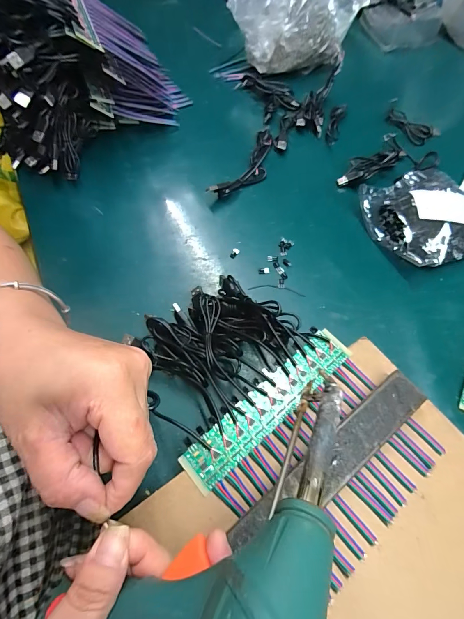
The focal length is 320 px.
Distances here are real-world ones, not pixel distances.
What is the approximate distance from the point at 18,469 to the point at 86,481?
0.114m

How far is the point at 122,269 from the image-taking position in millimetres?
372

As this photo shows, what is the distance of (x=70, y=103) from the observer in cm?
40.2

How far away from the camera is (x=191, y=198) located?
0.426m

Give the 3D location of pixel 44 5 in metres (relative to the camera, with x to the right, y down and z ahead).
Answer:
(-0.200, -0.324, 0.342)

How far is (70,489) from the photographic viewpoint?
0.153m

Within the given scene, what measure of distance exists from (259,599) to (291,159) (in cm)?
48.8

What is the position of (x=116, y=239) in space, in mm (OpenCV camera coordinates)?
(-142, -86, 396)

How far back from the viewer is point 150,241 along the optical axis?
15.57 inches

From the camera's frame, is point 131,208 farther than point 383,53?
No

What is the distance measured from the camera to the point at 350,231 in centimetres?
39.8

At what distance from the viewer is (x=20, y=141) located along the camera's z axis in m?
0.423

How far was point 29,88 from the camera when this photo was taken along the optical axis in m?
0.376

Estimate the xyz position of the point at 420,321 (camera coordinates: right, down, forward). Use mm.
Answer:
(198, 13, 338)

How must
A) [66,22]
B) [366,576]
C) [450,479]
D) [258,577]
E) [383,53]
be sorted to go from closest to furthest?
[258,577]
[366,576]
[450,479]
[66,22]
[383,53]

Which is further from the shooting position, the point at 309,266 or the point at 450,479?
the point at 309,266

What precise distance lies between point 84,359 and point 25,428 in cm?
4.2

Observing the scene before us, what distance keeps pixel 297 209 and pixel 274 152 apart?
0.107 m

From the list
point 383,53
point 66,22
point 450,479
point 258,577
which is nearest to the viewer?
point 258,577

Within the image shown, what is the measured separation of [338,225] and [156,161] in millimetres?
270

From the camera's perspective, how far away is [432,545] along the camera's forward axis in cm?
21.7

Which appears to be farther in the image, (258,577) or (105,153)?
(105,153)

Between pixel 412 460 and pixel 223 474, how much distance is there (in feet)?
0.462
